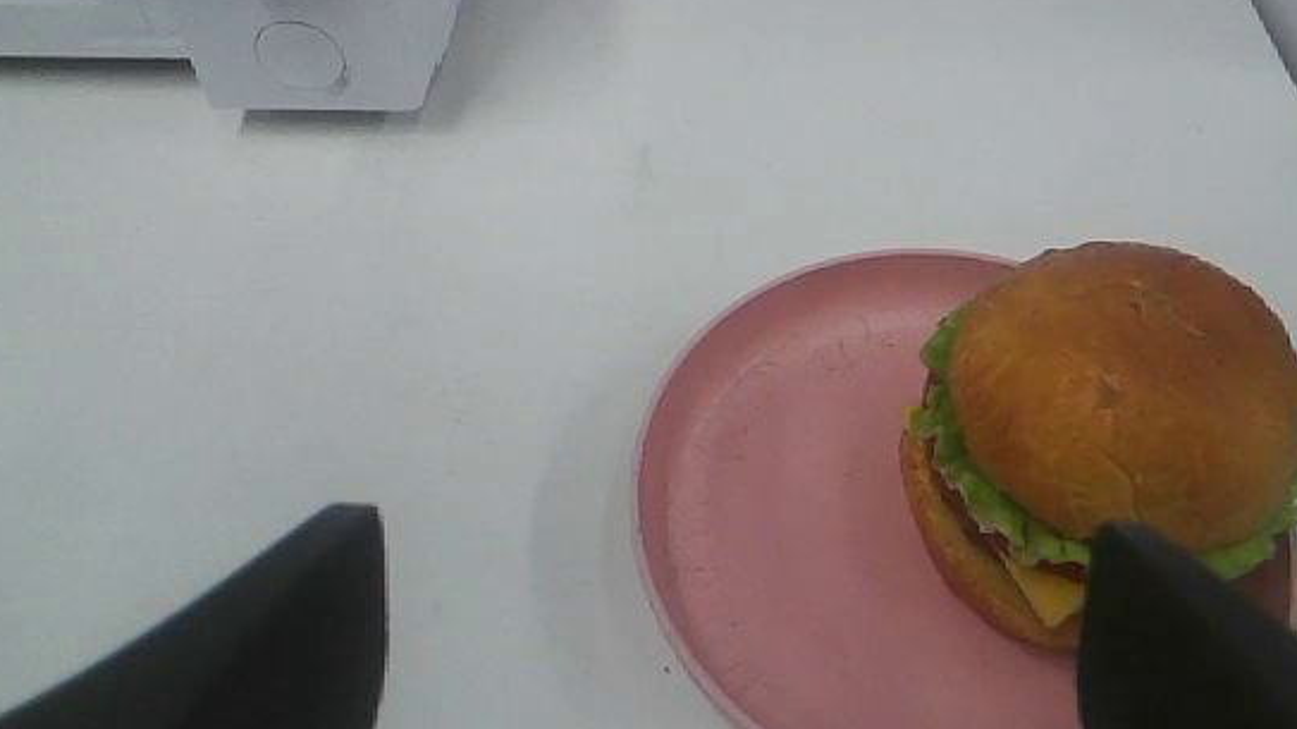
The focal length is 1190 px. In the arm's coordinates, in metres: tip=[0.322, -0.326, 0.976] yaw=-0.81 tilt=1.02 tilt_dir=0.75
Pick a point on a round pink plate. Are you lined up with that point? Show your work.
Round pink plate: at (796, 546)
Going straight down, the gripper lands: below the image
Error right in the image ~ 0.020 m
Error up in the image ~ 0.125 m
Image right, in the arm's axes = (cos(yaw), sin(yaw)) = (cos(-0.81), sin(-0.81)) = (0.689, -0.724)
Image up, in the arm's axes = (-sin(yaw), cos(yaw)) = (0.724, 0.689)
Move = error right * image right + error up * image up = 0.020 * (0.689, -0.724) + 0.125 * (0.724, 0.689) = (0.104, 0.072) m
New position = tip + move = (0.322, -0.326) + (0.104, 0.072) = (0.426, -0.254) m
Distance to move = sqrt(0.104**2 + 0.072**2) = 0.126 m
Lined up (within 0.02 m)? 0.126 >= 0.02, so no
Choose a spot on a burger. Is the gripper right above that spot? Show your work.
Burger: at (1111, 438)
Going straight down, the gripper lands: below the image
Error right in the image ~ 0.089 m
Error up in the image ~ 0.106 m
Image right, in the arm's axes = (cos(yaw), sin(yaw)) = (cos(-0.81), sin(-0.81)) = (0.689, -0.724)
Image up, in the arm's axes = (-sin(yaw), cos(yaw)) = (0.724, 0.689)
Move = error right * image right + error up * image up = 0.089 * (0.689, -0.724) + 0.106 * (0.724, 0.689) = (0.138, 0.009) m
New position = tip + move = (0.322, -0.326) + (0.138, 0.009) = (0.460, -0.317) m
Distance to move = sqrt(0.138**2 + 0.009**2) = 0.138 m
Lined up (within 0.02 m)? 0.138 >= 0.02, so no
